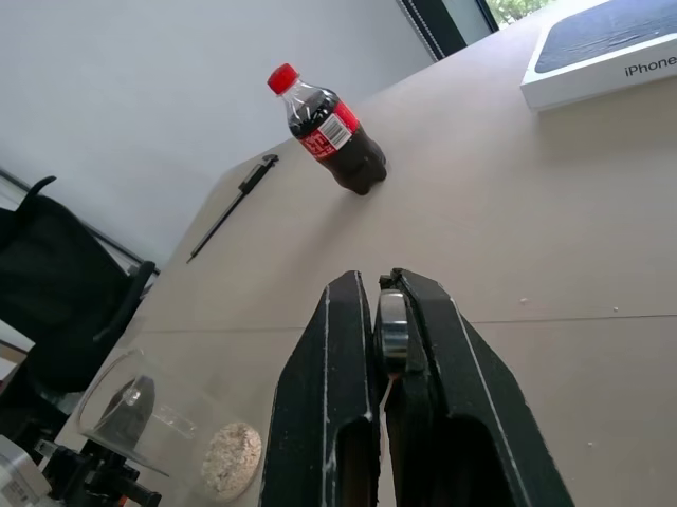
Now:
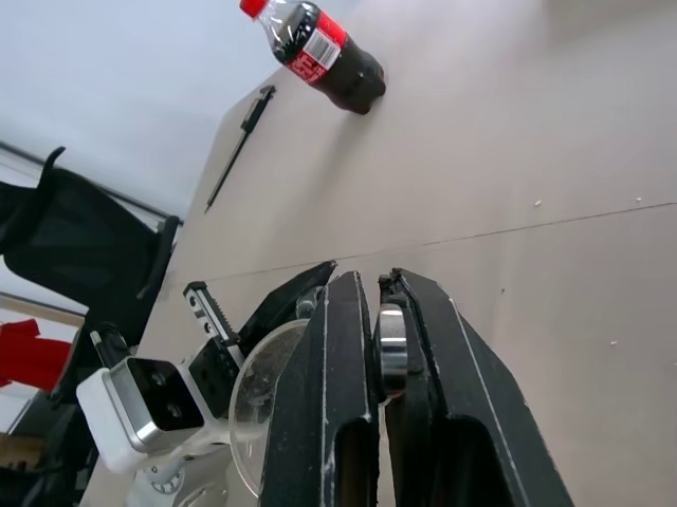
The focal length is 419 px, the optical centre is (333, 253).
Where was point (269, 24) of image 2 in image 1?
[291, 102]
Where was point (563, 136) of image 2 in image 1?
[549, 243]
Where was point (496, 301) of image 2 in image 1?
hidden
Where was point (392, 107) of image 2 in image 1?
[391, 193]
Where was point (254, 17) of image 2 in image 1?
[278, 94]
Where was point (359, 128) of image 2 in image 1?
[356, 207]
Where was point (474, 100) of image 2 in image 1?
[469, 199]
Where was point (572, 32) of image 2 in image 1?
[560, 155]
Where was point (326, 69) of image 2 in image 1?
[336, 149]
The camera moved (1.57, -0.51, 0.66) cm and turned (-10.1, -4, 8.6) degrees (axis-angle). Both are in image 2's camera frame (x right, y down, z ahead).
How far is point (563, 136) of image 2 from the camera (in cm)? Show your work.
In image 1: (549, 243)
Lens distortion: small
Without the rotation = (549, 243) rotated by (10.1, 4, -8.6) degrees = (584, 129)
Disparity in x = 584 - 563 = 21 px
Pixels from centre = 584 - 333 = 251 px
Depth = (focal length · move right - pixels from centre · move ahead) / disparity = (419 · 1.57 - 251 · 0.66) / 21 = (657.83 - 165.66) / 21 = 492.17 / 21 = 23.4 cm
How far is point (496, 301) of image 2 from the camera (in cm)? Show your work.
In image 1: hidden, so can't triangulate
Depth ≈ 23.3 cm
